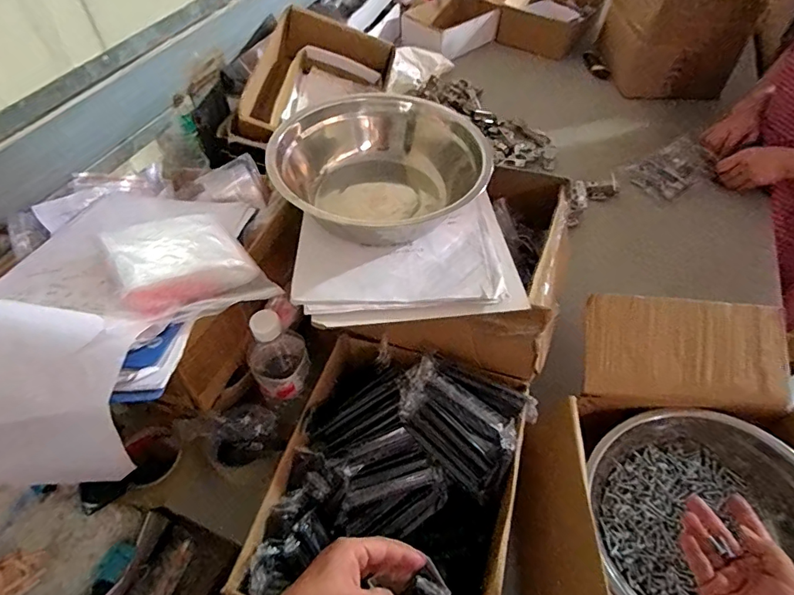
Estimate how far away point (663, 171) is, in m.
0.98
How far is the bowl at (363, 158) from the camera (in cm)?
56.0
